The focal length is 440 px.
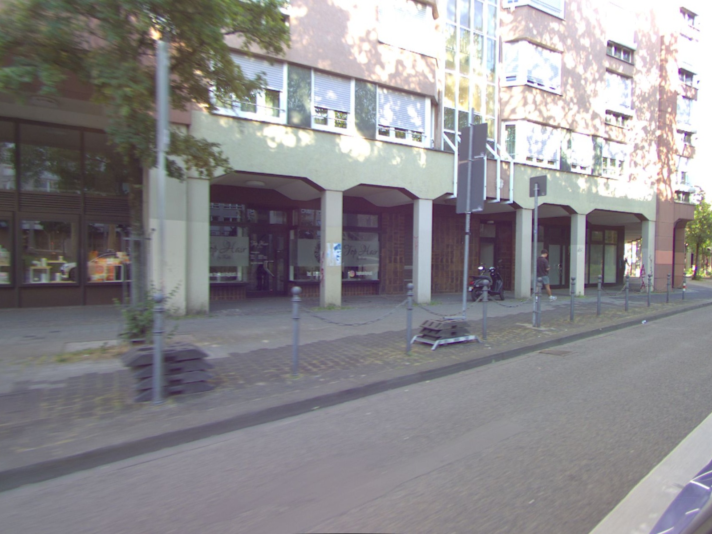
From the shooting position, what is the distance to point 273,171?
11.1 metres

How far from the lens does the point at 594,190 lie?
1754cm

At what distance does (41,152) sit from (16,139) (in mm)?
1788

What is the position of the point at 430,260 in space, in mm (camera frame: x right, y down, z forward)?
(2804, -226, 16692)

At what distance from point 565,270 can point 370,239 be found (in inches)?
419

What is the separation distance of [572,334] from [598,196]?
36.4 feet

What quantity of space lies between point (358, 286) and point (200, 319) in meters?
6.93

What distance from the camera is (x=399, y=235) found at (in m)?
15.9

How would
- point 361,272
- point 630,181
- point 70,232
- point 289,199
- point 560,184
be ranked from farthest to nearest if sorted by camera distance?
point 630,181, point 560,184, point 361,272, point 289,199, point 70,232

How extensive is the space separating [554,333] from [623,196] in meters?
12.8

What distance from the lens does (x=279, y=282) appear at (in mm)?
16621

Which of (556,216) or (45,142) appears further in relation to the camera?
(556,216)

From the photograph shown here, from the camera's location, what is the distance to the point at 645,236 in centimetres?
1988

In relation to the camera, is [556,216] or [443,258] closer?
[443,258]

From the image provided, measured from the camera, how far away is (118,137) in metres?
5.39

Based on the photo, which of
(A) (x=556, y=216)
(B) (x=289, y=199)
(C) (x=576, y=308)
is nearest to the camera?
(C) (x=576, y=308)

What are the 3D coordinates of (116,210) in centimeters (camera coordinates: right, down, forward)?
(-643, -147, 1172)

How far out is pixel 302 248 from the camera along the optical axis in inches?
554

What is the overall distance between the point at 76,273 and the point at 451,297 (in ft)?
36.5

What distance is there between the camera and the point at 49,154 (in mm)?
14657

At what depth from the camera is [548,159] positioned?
1640cm

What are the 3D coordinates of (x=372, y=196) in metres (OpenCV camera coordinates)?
(0.56, -2.30, 15.03)

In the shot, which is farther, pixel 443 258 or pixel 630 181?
pixel 630 181
